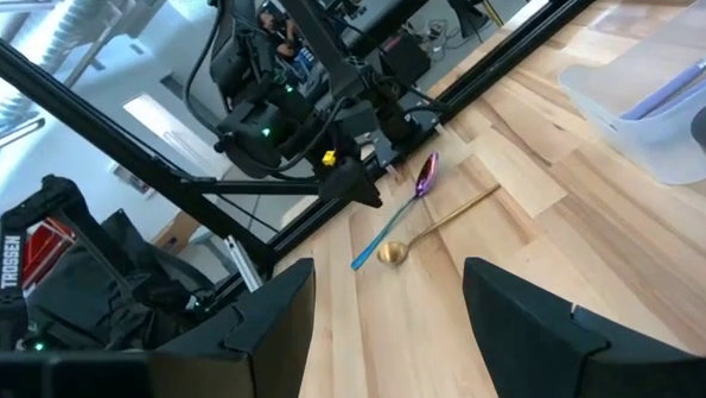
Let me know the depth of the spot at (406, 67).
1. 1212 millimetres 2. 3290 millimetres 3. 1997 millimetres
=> 2
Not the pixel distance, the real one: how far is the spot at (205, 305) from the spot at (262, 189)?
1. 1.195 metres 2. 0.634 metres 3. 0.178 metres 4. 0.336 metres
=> 4
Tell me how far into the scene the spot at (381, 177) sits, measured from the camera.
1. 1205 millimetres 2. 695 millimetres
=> 2
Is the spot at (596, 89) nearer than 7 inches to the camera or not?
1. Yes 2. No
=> 2
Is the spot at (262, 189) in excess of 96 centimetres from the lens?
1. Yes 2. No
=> 2
